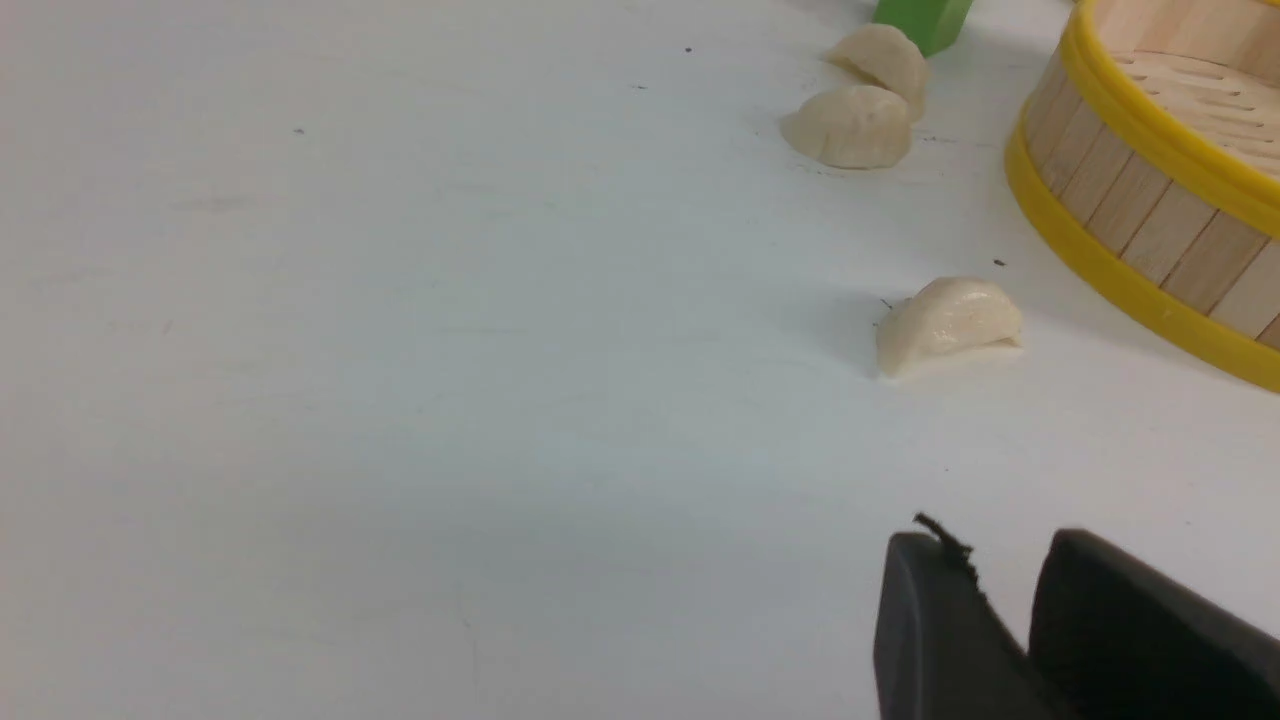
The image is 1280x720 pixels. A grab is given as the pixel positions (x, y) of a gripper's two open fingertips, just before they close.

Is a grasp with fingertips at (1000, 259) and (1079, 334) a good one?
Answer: No

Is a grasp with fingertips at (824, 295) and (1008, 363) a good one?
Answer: No

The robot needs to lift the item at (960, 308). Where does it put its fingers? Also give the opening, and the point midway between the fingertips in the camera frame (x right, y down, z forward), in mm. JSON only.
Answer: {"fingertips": [[913, 285], [978, 361]], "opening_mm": 39, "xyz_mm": [105, -17, 315]}

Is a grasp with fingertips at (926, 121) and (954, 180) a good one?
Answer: No

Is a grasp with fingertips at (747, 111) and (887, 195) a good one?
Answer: No

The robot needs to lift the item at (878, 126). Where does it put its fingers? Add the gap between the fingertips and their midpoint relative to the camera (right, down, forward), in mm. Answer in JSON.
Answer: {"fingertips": [[782, 95], [918, 176]], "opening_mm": 74, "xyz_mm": [88, -103, 394]}

